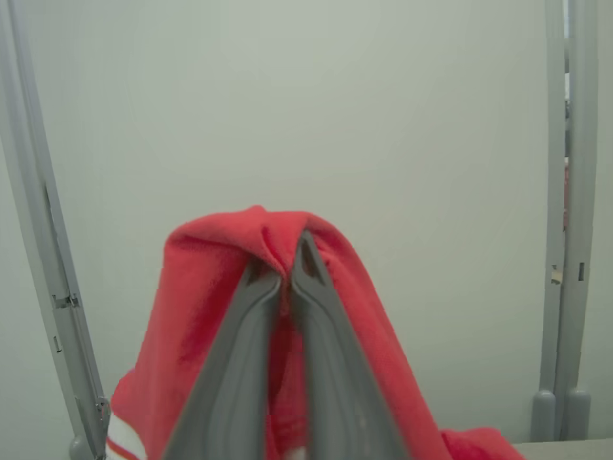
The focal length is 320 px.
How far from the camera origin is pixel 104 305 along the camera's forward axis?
26.66 inches

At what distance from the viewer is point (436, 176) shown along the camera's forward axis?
0.600m

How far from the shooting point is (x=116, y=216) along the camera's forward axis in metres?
0.634

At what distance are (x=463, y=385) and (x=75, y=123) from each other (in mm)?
956

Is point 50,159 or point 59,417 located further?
point 50,159

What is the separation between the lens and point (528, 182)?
23.42 inches

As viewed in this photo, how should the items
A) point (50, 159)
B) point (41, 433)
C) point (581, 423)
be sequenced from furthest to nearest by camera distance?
point (581, 423) > point (50, 159) > point (41, 433)

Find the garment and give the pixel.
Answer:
(218, 283)

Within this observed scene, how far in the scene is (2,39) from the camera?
47.6 cm

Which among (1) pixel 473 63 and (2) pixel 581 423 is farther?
(2) pixel 581 423

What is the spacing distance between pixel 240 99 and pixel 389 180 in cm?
31.6

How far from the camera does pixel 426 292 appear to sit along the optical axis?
0.642 m

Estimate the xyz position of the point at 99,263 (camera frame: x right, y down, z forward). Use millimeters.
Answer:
(-460, 75, 657)

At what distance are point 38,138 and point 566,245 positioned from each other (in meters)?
1.028

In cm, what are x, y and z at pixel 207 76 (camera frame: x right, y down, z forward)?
(-18.6, -29.0, 57.0)

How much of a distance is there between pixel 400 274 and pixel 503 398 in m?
0.338

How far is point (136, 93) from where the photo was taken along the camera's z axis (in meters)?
0.578

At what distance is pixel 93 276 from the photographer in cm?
66.4
